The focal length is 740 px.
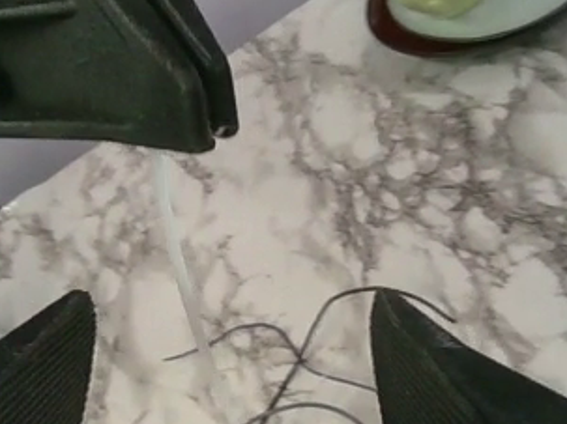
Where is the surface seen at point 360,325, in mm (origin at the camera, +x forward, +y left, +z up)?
(480, -49, -74)

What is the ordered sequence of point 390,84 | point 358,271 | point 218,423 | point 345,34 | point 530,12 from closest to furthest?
point 218,423 < point 358,271 < point 530,12 < point 390,84 < point 345,34

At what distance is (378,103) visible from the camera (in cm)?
61.6

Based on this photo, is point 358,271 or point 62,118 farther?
point 358,271

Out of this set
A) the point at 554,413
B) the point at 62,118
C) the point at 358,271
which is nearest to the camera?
the point at 554,413

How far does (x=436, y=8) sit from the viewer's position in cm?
60.1

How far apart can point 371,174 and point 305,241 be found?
0.241 ft

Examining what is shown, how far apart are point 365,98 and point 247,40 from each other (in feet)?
0.79

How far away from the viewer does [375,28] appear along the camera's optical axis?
64.1 centimetres

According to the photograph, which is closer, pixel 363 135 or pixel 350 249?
pixel 350 249

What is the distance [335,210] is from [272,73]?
0.21 metres

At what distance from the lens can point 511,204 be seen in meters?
0.49

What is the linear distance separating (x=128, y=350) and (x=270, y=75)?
30.5 centimetres

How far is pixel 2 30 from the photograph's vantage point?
0.15 m

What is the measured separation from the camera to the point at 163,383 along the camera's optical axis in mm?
520

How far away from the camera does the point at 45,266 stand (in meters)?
0.68

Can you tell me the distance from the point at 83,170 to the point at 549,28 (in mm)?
460

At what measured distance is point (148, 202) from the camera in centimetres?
66.8

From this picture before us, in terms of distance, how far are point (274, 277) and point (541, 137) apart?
0.694ft

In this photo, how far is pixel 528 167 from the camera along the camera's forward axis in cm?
50.5

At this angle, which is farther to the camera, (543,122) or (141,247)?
(141,247)

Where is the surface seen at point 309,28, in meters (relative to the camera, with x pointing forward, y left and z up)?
(0.739, -0.025, 0.183)

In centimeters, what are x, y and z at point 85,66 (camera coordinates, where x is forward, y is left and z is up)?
(12.4, 3.4, 2.5)
